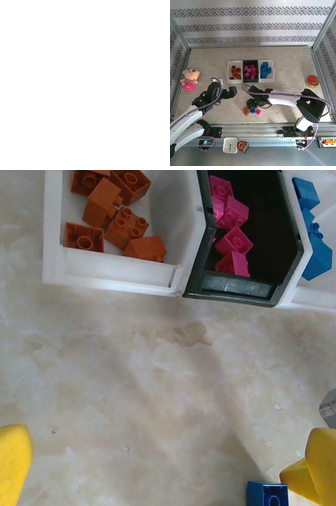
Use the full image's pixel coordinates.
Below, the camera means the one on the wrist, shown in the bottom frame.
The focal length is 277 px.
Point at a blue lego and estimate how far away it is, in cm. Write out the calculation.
Location: (266, 495)
Opposite edges: (245, 493), (288, 493)
Span in the image = 288 - 245 = 43 px
Physical span ~ 3.8 cm
Distance from the camera = focal length * physical span / span in the image = 277 * 3.8 / 43 = 24.5 cm
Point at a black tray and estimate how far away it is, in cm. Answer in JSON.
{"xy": [262, 261], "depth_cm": 31.9}
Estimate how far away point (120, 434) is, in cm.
22.4
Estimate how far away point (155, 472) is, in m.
0.23
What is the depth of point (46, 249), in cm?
19.3
